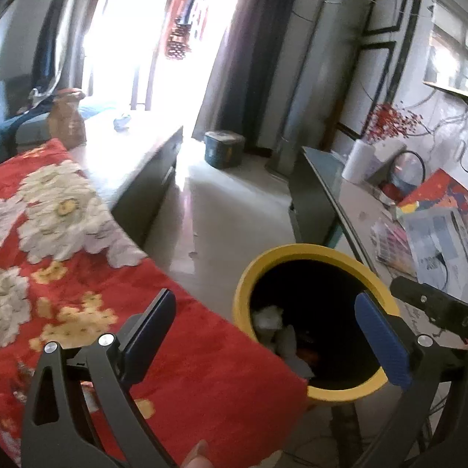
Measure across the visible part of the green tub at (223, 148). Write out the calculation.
Actual size ≈ 32.3 cm
Edges: (204, 150), (244, 150)
Apparent size = 244 − 204 = 40 px
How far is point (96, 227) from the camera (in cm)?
22.0
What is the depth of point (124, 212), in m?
0.588
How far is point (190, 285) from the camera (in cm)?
88.3
